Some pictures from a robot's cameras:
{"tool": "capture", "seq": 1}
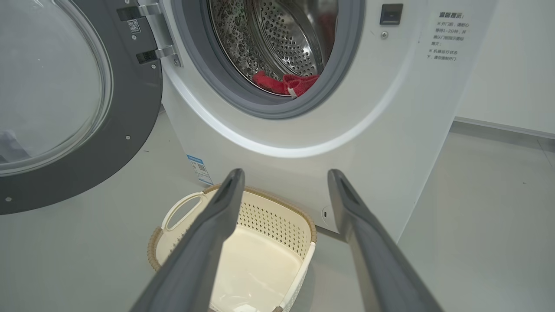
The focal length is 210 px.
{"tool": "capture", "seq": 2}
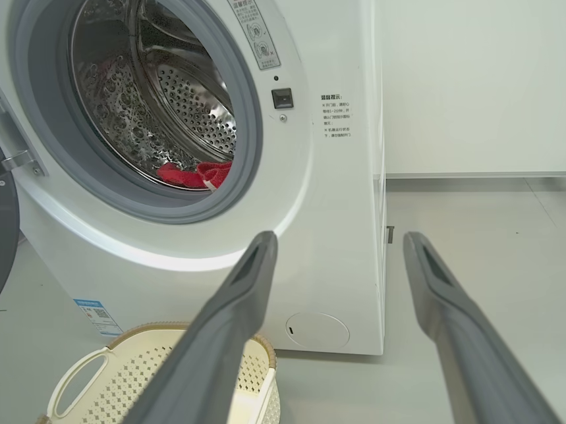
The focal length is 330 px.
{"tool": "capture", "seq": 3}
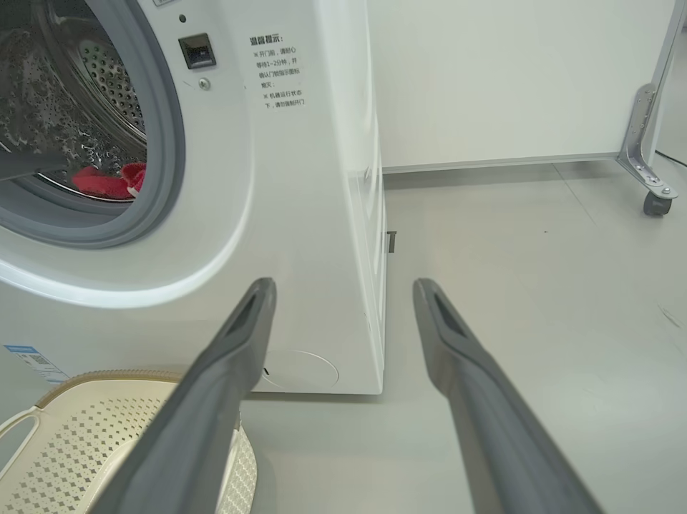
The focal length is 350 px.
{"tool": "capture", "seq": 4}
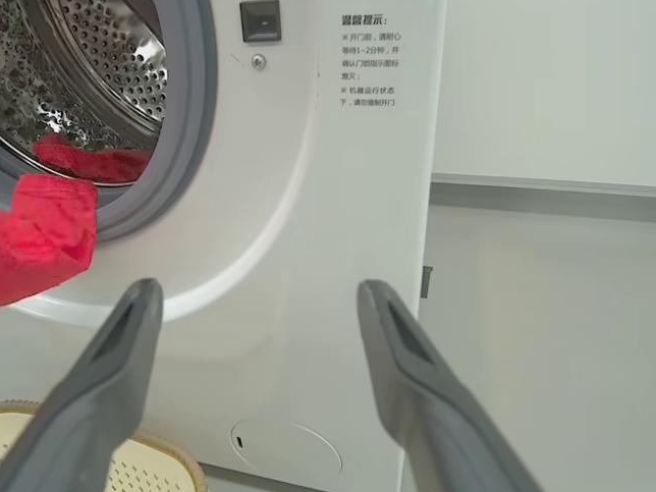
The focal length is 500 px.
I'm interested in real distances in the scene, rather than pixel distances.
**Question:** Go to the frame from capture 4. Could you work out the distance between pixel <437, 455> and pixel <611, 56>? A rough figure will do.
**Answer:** I'd say 84 centimetres.

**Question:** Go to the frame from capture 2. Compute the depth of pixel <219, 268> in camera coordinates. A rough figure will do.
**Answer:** It's 49 centimetres away.

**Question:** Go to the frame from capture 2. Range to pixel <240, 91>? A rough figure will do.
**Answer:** It's roughly 35 centimetres from the lens.

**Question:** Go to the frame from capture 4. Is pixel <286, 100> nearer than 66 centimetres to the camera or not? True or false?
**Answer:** True

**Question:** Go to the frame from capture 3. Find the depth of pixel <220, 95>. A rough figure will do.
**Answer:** 25 centimetres from the camera.

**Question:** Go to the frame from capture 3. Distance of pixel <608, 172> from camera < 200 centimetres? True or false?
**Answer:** True

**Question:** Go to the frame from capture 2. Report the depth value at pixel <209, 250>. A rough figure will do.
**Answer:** Approximately 49 centimetres.

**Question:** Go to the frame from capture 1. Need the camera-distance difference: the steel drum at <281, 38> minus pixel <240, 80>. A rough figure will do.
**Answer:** My estimate is 20 centimetres.

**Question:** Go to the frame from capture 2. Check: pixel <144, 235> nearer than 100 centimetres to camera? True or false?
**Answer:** True

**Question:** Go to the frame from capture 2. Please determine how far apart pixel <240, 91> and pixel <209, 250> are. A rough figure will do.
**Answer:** I'd say 24 centimetres.

